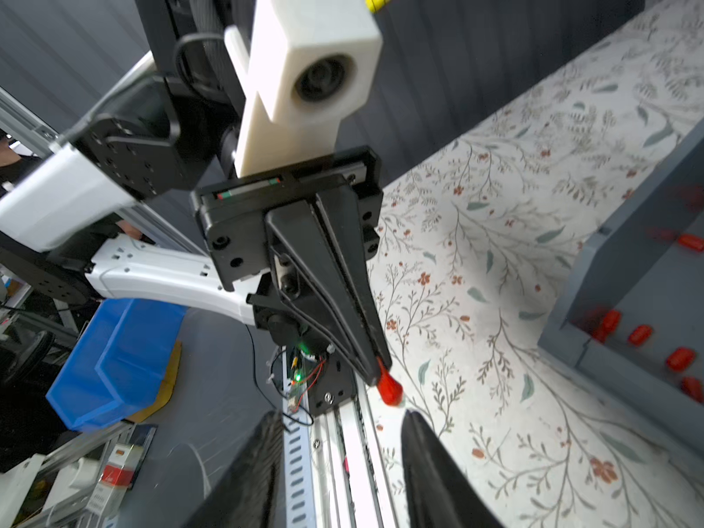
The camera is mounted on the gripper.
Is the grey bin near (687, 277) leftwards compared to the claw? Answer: no
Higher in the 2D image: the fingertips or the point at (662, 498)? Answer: the fingertips
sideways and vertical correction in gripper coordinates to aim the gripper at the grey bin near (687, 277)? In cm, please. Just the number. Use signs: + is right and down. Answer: [31.4, 4.8]
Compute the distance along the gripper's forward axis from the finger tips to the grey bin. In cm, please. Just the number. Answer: 17.6
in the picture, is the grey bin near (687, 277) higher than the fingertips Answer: yes
